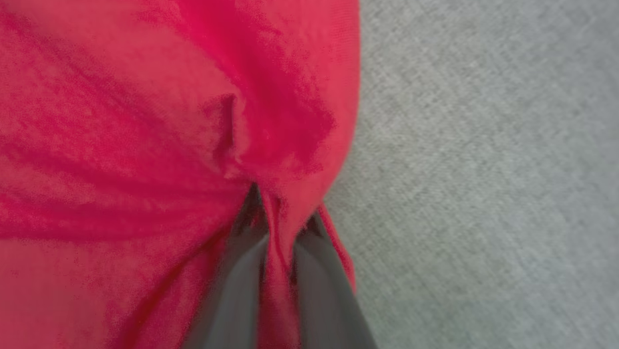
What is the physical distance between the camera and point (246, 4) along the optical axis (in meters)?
0.086

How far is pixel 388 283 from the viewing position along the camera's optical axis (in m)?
0.107

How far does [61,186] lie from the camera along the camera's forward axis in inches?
3.44

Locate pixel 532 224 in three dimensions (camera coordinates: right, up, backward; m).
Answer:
(0.069, -0.015, -0.111)

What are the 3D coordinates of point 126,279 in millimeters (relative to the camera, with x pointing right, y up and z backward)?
(-55, -32, -93)

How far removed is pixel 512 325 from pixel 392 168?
0.065 meters

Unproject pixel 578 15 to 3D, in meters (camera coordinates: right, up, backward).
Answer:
(0.084, 0.050, -0.107)

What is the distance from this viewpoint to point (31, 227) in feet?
0.291

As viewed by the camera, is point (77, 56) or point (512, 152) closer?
point (77, 56)

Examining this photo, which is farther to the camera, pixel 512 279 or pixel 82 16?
pixel 512 279

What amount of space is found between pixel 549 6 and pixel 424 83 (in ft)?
0.155

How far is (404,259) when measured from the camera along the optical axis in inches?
4.18

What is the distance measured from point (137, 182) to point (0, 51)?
0.057 meters

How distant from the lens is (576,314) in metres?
0.118

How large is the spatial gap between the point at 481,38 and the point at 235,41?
7.3 centimetres

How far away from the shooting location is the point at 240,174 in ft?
0.298

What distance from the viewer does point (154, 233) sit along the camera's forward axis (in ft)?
0.304

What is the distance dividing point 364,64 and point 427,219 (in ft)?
0.165

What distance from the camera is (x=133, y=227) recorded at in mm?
92

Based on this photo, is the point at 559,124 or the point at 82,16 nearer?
the point at 82,16

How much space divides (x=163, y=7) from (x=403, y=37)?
7.1 centimetres
